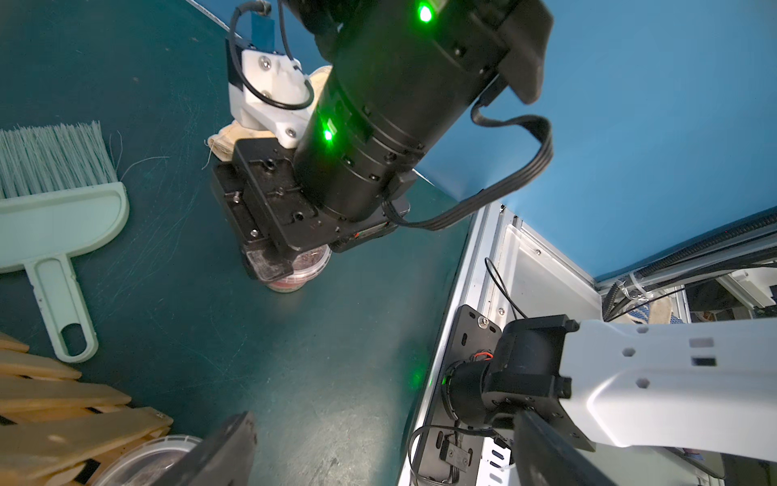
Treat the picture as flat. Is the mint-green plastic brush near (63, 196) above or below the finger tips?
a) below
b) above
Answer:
b
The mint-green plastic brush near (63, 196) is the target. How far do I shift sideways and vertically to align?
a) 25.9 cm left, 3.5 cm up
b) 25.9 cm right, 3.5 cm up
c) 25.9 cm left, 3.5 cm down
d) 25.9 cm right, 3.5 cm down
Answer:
a
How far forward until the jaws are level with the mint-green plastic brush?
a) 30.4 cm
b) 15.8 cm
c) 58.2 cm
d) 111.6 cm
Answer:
b
